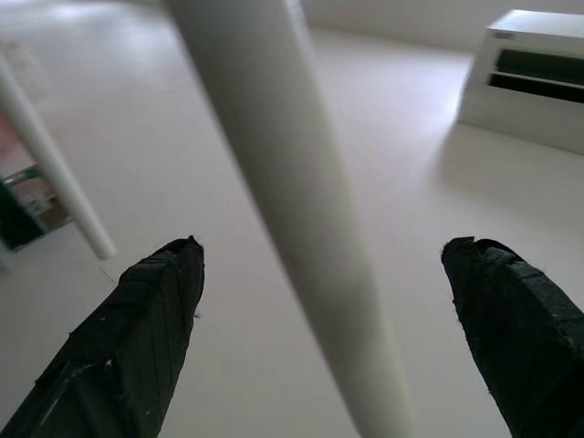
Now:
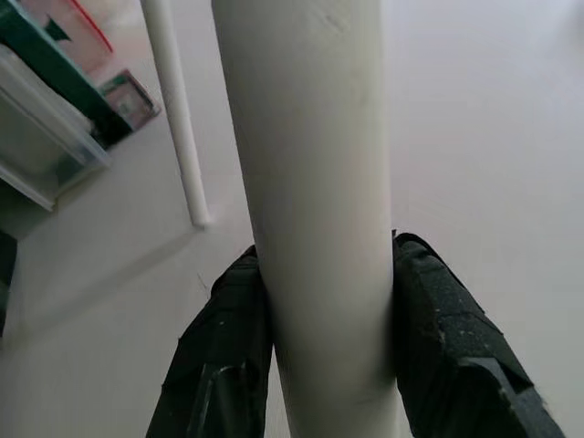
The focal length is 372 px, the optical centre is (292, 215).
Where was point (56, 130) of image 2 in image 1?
out of view
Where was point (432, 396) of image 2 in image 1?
on the gripper
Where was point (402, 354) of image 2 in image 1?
on the gripper
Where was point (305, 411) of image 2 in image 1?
on the gripper
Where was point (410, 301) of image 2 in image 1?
on the gripper
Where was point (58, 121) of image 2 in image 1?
out of view
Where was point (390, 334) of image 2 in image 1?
on the gripper
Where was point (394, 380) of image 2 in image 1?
on the gripper
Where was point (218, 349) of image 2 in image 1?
on the gripper
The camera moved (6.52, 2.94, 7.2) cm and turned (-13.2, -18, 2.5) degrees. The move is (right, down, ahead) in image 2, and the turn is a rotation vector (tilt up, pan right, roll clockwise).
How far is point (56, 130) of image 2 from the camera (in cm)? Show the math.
In image 1: out of view, so can't triangulate
Depth ≈ 59.8 cm
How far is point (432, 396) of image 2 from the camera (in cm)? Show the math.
In image 1: it moves with the camera, so can't triangulate
Depth ≈ 6.1 cm
